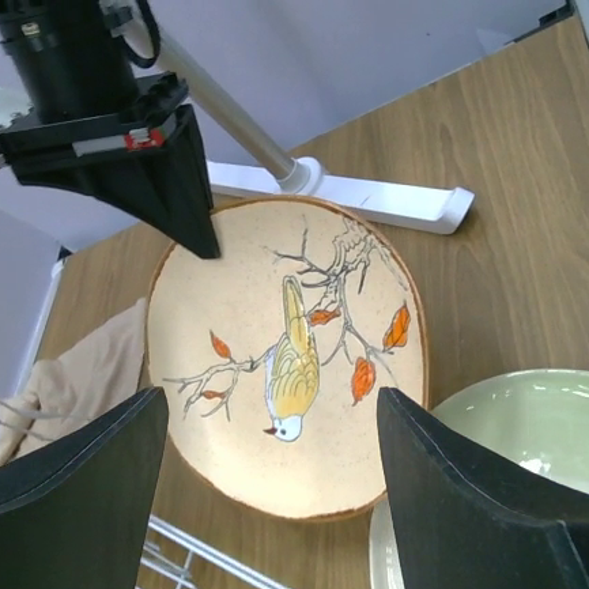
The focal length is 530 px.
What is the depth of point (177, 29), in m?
0.536
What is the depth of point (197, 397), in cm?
36.3
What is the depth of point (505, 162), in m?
0.419
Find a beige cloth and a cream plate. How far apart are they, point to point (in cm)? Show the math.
Beige cloth: pixel (91, 377), depth ~ 60.7 cm
Cream plate: pixel (276, 339), depth ~ 33.2 cm
Offset across the image ~ 22.5 cm
Depth offset = 60.7 - 33.2 = 27.5 cm
Total distance = sqrt(offset across the image**2 + depth offset**2) = sqrt(22.5**2 + 27.5**2) = 35.5 cm
